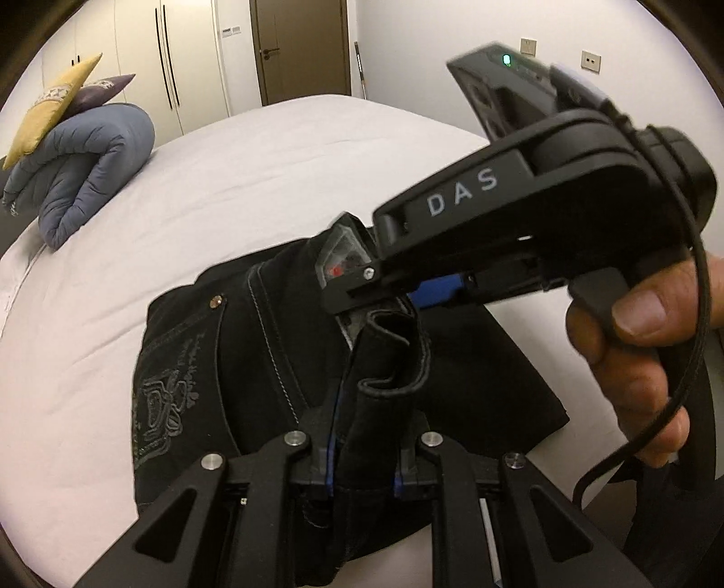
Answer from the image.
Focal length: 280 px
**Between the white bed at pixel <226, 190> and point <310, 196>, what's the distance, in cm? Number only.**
18.0

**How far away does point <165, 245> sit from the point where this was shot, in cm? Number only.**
32.7

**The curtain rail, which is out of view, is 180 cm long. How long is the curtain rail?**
180 cm

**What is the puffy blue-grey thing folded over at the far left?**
It is a folded quilt or comforter.

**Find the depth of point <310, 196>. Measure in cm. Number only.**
36.2

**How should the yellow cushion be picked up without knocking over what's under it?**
Lift it gently straight up.

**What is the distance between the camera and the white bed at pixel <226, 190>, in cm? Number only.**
41.1

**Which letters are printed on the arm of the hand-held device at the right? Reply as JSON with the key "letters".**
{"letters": "DAS"}

